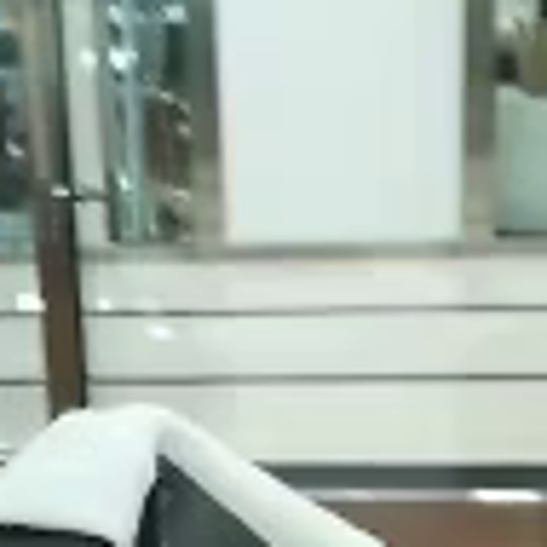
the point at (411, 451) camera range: 2.14m
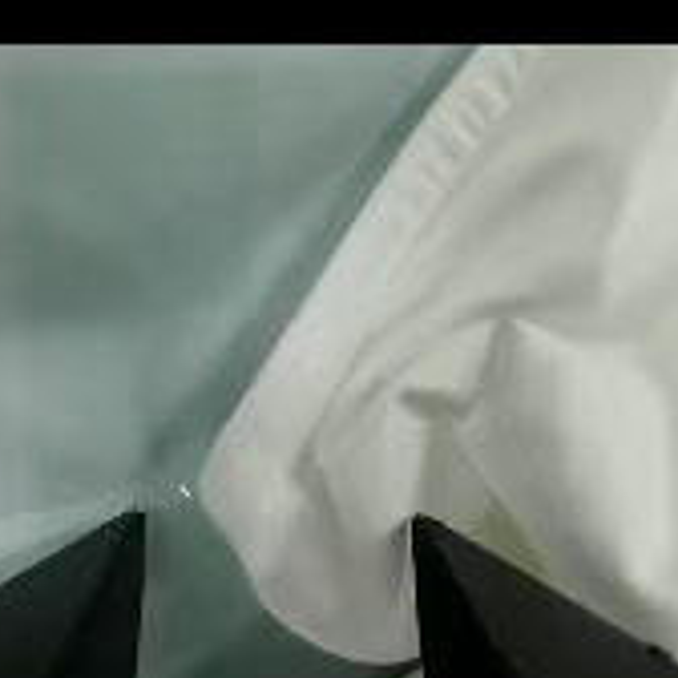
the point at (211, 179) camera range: 0.16m
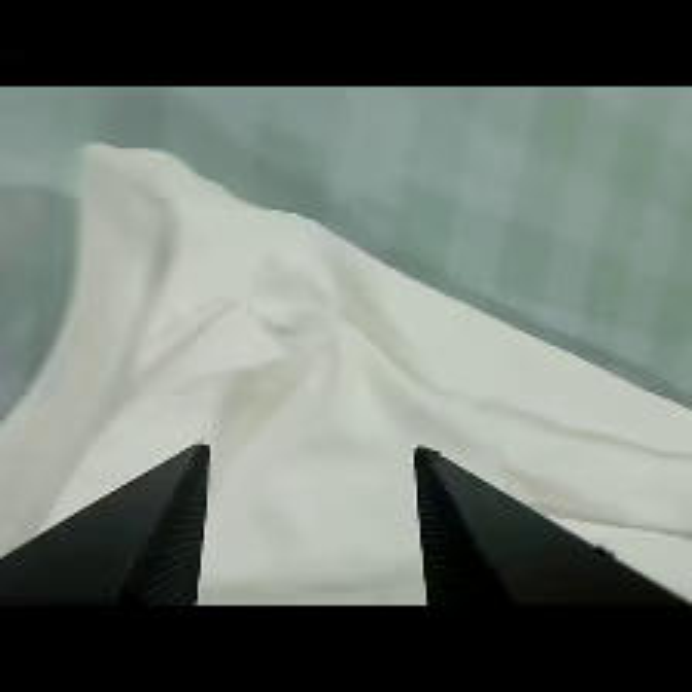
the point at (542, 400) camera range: 0.45m
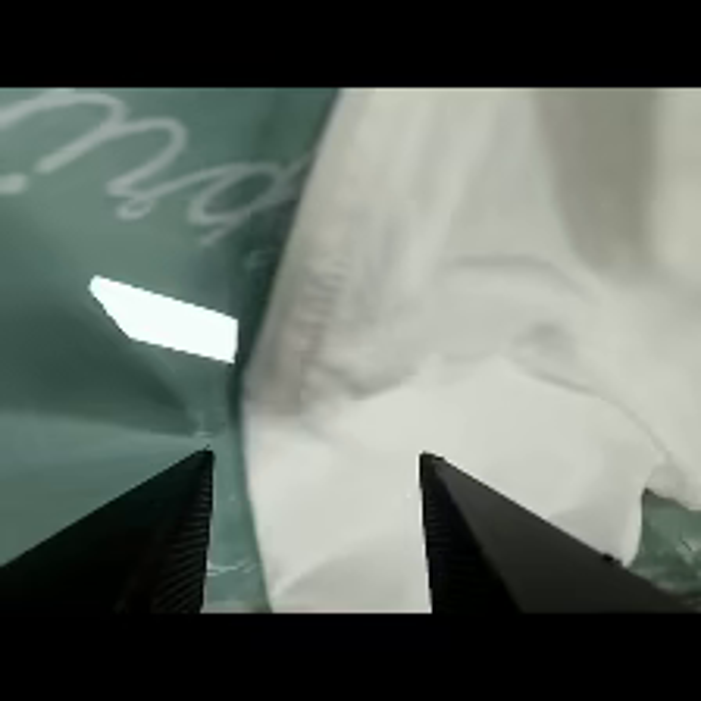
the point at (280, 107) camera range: 0.12m
